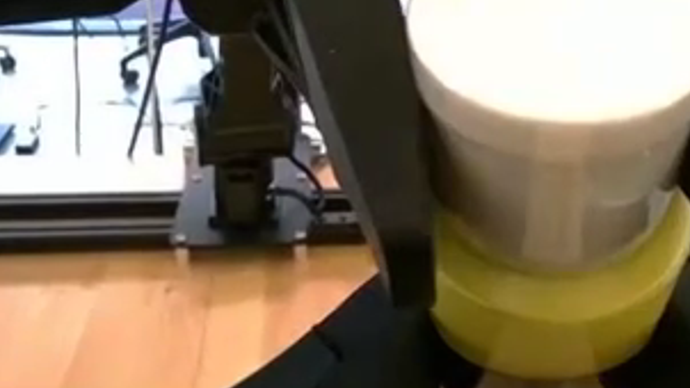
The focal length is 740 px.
does the white cap at column 567, row 46 sit further than 3.5 cm away from the lens
1) Yes 2) No
1
Report the depth value at pixel column 366, row 268.
1) 70.5 cm 2) 131.9 cm 3) 37.7 cm
1
Measure the straight-line distance from the white cap at column 567, row 46 to the yellow paint bottle at column 556, row 297.
1) 11.2 cm 2) 2.6 cm 3) 23.3 cm 4) 5.4 cm
2
How far off is pixel column 428, row 368 from whoever took this picture?
1) 26.5 cm 2) 18.0 cm 3) 8.3 cm 4) 12.2 cm
3
If I'm looking through this camera, how far away is the yellow paint bottle at column 556, row 297?
1) 14.8 cm 2) 7.1 cm
2
how far apart pixel column 636, row 110 and pixel column 1, row 149
1) 72.0 cm 2) 140.4 cm 3) 273.6 cm
3
Need the closer of pixel column 1, row 149 and pixel column 636, row 110 to the camera.
1) pixel column 636, row 110 2) pixel column 1, row 149
1
From pixel column 428, row 368, how far is pixel column 643, row 293?
1) 2.5 cm 2) 1.5 cm
1
